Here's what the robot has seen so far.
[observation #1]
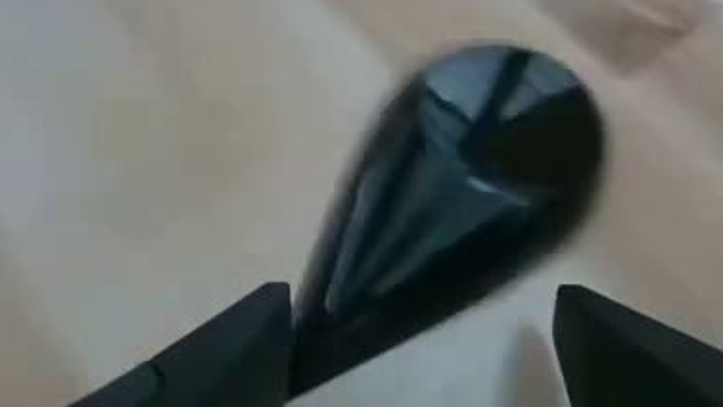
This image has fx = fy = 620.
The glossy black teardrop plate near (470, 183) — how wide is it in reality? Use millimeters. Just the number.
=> 42
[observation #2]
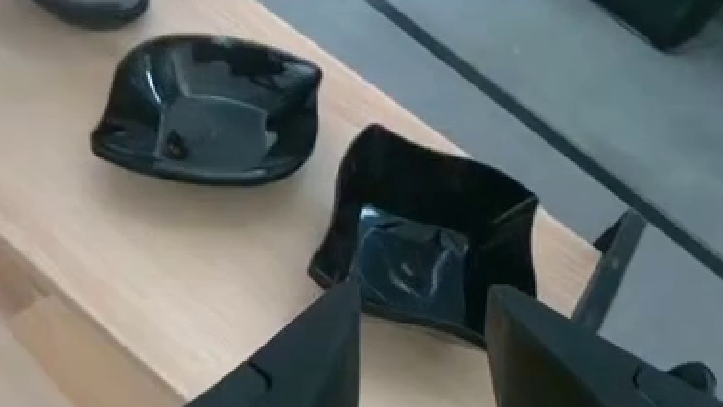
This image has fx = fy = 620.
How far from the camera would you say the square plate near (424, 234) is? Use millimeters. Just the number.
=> 257
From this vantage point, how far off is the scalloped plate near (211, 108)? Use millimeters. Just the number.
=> 277
